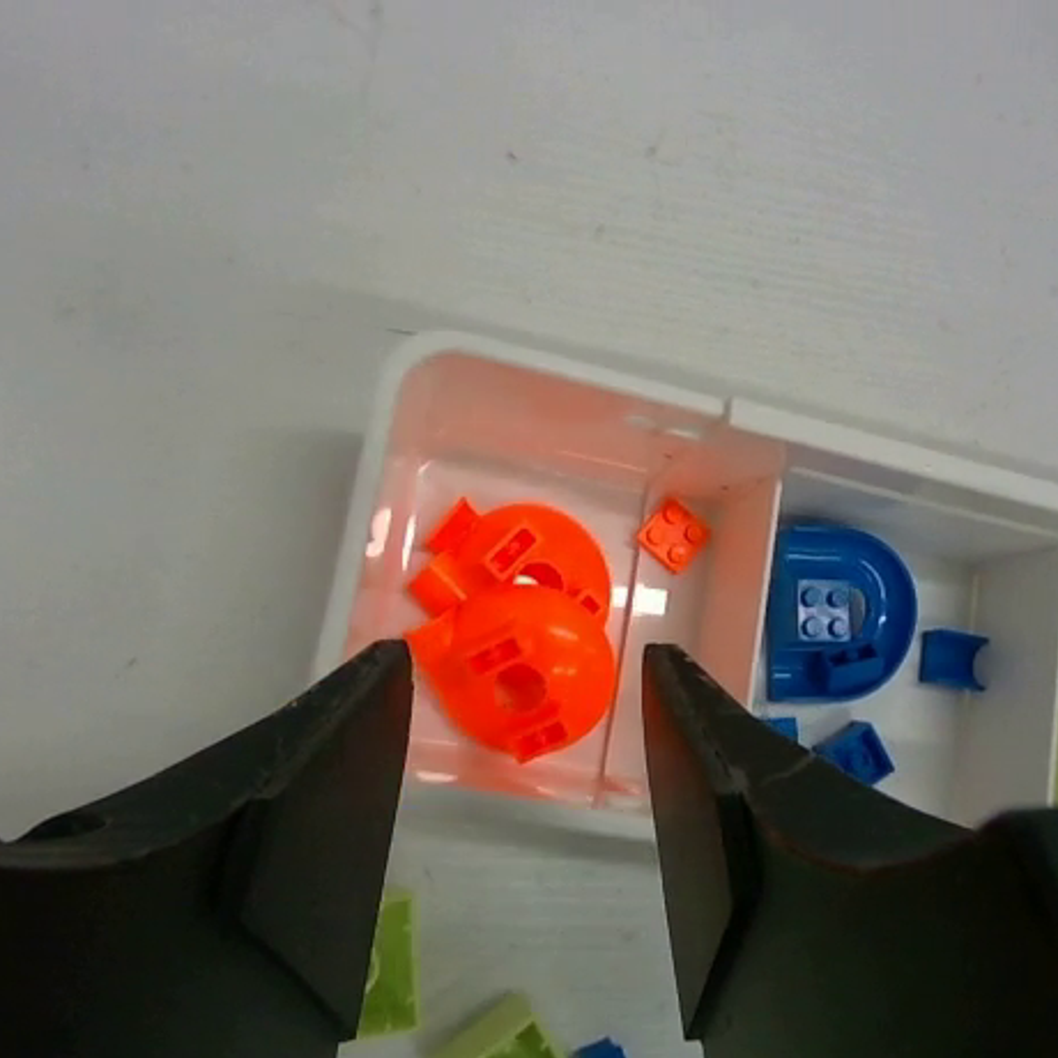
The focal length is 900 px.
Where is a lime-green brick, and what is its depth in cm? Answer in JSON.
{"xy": [392, 994], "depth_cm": 20.8}
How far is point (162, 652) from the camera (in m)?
0.228
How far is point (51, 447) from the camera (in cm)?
22.9
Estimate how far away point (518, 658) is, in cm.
22.1
